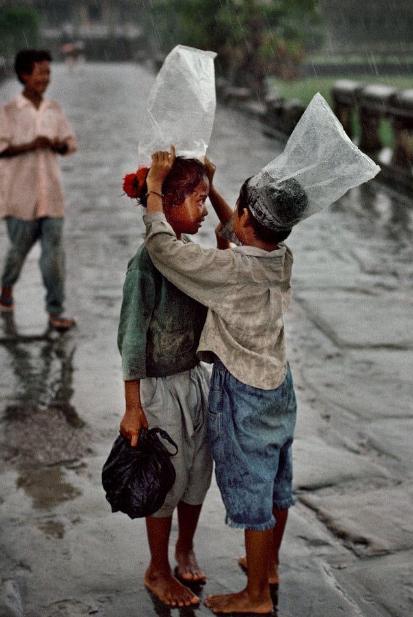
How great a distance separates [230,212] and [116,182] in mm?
7299

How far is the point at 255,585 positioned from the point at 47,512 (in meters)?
0.89

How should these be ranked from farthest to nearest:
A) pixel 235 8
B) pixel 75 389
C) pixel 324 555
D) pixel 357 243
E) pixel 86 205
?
pixel 235 8 → pixel 86 205 → pixel 357 243 → pixel 75 389 → pixel 324 555

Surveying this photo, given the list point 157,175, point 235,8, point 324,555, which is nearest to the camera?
point 157,175

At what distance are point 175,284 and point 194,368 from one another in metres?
0.32

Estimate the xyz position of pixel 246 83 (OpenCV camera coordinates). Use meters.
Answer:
(0.89, -4.97, 19.32)

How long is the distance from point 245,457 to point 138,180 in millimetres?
787

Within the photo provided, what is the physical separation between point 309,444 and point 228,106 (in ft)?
50.3

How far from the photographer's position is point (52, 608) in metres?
2.46

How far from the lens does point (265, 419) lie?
2.36m

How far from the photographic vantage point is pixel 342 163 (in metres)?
2.14

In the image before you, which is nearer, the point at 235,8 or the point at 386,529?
the point at 386,529

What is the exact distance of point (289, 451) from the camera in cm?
248

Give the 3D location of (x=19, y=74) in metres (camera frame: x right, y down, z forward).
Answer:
(-0.98, -1.23, 4.59)

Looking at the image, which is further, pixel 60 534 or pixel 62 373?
pixel 62 373

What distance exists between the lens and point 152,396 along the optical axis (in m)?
2.43

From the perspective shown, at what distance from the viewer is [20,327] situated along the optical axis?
195 inches

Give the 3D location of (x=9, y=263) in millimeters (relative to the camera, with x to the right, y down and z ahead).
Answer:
(-1116, -256, 4985)

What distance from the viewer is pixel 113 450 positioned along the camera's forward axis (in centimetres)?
238

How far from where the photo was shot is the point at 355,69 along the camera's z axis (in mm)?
44751

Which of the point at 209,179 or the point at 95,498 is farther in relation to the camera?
the point at 95,498

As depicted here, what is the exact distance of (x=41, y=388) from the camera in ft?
13.4

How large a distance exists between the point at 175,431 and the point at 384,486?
43.3 inches
